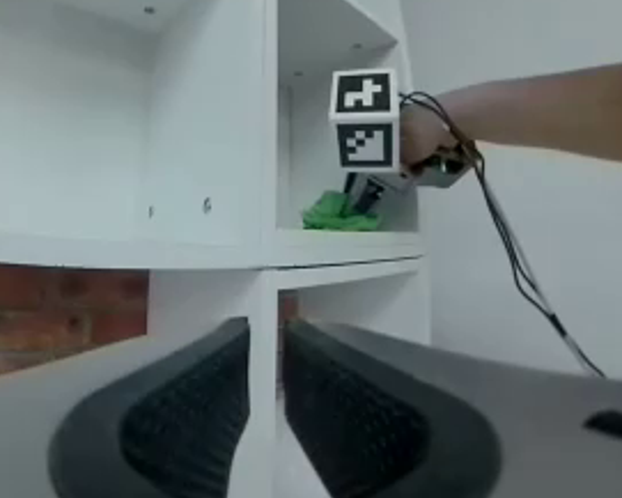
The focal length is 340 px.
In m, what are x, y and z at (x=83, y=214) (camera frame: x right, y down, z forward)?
(-0.274, -0.030, 0.370)

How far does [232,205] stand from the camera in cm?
28.0

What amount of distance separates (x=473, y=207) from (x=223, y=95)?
26.07 inches

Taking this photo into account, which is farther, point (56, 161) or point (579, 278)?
point (579, 278)

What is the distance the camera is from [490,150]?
2.412ft

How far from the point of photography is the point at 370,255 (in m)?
0.38

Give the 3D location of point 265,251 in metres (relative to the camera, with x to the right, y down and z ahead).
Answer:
(-0.035, 0.002, 0.273)

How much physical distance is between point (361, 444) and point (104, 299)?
474 mm

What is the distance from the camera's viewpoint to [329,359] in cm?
9.7

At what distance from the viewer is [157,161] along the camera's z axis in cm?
37.9

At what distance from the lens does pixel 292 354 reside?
11.6 centimetres

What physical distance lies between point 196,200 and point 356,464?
0.27 metres

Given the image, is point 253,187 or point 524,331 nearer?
point 253,187

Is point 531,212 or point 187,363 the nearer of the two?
point 187,363

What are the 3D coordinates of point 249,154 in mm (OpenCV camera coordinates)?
(-49, -74, 266)

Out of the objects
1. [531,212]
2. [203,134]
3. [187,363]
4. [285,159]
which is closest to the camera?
[187,363]

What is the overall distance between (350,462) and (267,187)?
21.2 cm

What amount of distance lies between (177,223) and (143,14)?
300 millimetres

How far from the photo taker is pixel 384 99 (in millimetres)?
297

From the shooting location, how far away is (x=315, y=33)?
43.8cm

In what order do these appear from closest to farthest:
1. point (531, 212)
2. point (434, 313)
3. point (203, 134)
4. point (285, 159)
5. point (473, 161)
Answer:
point (203, 134), point (473, 161), point (285, 159), point (531, 212), point (434, 313)

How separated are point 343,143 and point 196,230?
0.534ft

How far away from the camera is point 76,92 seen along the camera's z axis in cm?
34.3
